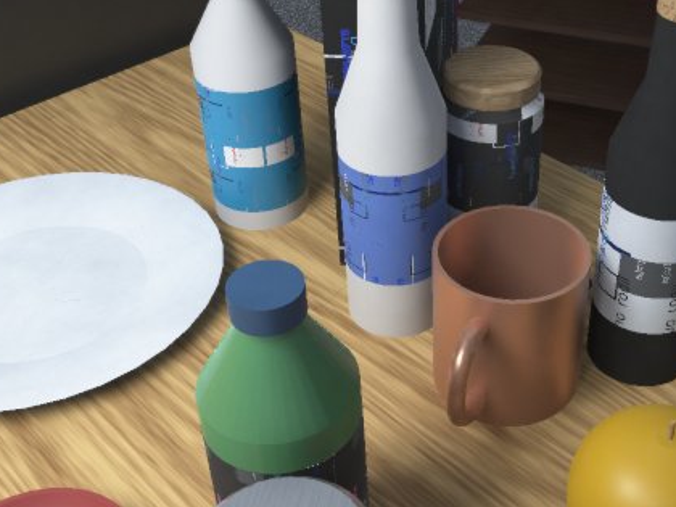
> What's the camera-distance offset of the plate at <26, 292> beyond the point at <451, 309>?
5.5 inches
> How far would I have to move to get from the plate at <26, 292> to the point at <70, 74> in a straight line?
11.3 inches
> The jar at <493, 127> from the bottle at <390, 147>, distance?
2.9 inches
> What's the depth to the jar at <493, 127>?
22.4 inches
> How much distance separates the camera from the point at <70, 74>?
35.0 inches
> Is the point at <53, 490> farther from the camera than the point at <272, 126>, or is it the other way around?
the point at <272, 126>
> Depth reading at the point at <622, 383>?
22.4 inches
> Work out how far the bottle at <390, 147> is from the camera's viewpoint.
20.9 inches
